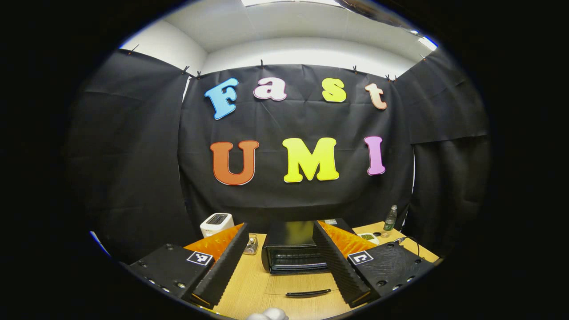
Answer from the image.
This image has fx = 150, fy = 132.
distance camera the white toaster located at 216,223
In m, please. The camera sees the white toaster located at 216,223 at a depth of 0.527 meters.
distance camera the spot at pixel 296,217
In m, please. The camera sees the spot at pixel 296,217 at a depth of 0.740 meters.
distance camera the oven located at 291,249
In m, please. The camera sees the oven located at 291,249 at a depth of 0.346 meters.
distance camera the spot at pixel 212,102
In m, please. The camera sees the spot at pixel 212,102 at a depth of 0.763 meters.
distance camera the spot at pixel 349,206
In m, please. The camera sees the spot at pixel 349,206 at a depth of 0.752 meters.
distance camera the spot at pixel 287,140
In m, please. The camera sees the spot at pixel 287,140 at a depth of 0.769 meters.
